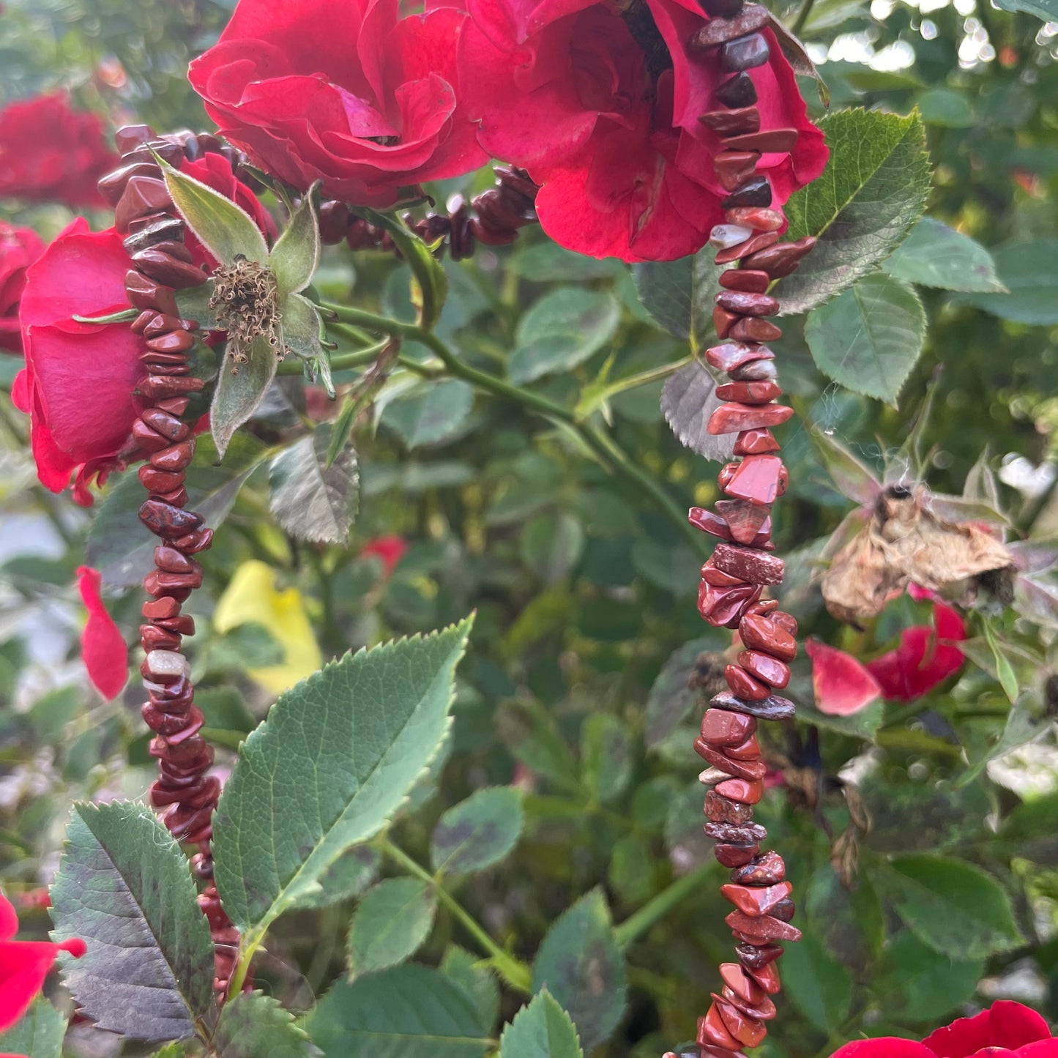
Lengthwise, the green leaf located at (x=344, y=765) comes in at around 4.9 cm.
At its longest, the red rose bloom located at (x=91, y=354) measures roughly 4.8 cm.
The range from the camera to the green leaf located at (x=344, y=765) is 16.0 cm.
Checking the red jasper bead located at (x=749, y=392) against the wilted brown flower located at (x=908, y=558), the one with less depth is the red jasper bead.
